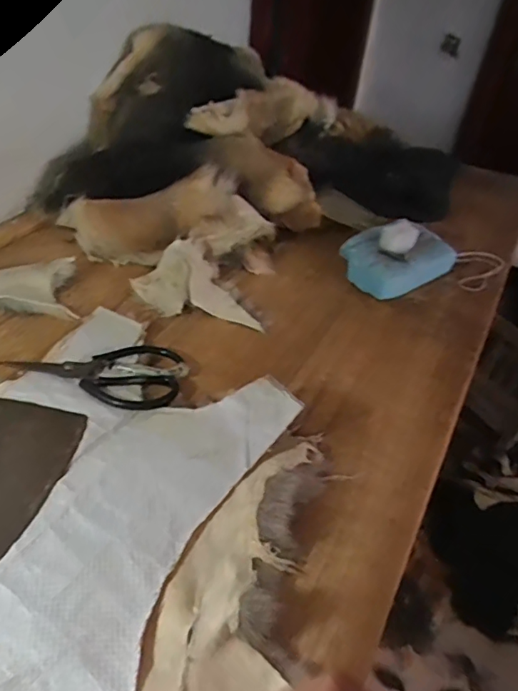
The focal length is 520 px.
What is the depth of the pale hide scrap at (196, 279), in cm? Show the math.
Edge pixels: (189, 239), (260, 332)
True size: about 16.6 cm
Size in the image = sqrt((260 - 189)^2 + (332 - 239)^2) = 117 px
Depth = focal length * true size / size in the image = 520 * 16.6 / 117 = 73.8 cm
